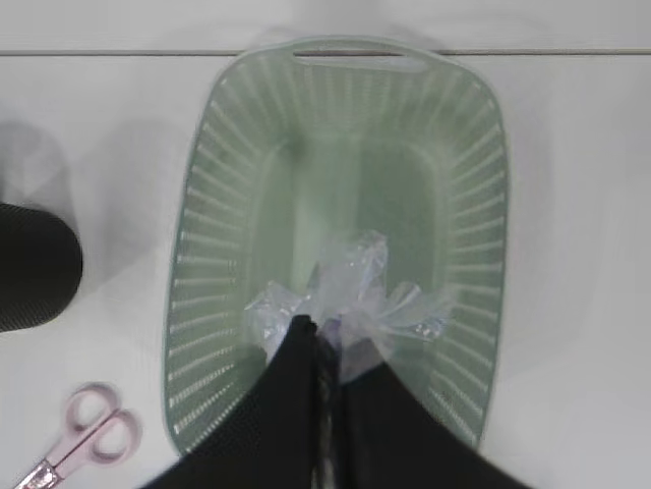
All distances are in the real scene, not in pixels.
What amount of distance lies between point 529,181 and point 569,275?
0.06m

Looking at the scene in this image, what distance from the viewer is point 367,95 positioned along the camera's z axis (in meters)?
0.29

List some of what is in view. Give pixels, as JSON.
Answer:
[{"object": "crumpled plastic sheet", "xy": [351, 296]}]

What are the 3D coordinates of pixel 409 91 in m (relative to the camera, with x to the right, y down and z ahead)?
(0.046, -0.075, 0.279)

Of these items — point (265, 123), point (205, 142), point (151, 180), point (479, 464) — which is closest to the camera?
point (479, 464)

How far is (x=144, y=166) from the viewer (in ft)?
1.11

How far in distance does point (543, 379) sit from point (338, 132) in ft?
0.66

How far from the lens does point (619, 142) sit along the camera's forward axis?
31.7 centimetres

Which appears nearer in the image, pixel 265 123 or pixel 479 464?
pixel 479 464

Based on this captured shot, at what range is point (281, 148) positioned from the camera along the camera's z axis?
1.074 feet

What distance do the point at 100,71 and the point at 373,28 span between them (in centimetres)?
18.9

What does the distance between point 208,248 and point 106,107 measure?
14.0 centimetres

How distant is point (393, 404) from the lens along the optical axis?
7.9 cm

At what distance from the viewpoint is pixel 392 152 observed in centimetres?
32.3

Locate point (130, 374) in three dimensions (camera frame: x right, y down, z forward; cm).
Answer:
(-12.8, 9.6, 32.6)

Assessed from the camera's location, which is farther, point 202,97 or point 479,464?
point 202,97

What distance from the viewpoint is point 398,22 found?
1.099ft

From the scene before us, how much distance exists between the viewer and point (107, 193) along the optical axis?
33.8 centimetres
